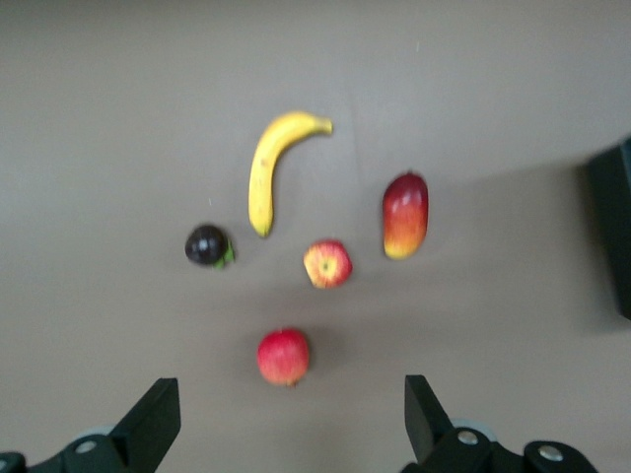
Tell me the distance from the camera to the banana at x=266, y=168. -> 0.530m
Please tell me whether pixel x=149, y=408 or the red-orange mango at x=405, y=215 is farther from the camera. -> The red-orange mango at x=405, y=215
Please verify whether the lens is less than 0.9m from the dark purple fruit at x=209, y=244. -> Yes
For this image, determine the depth of the apple at x=326, y=263. -> 0.517m
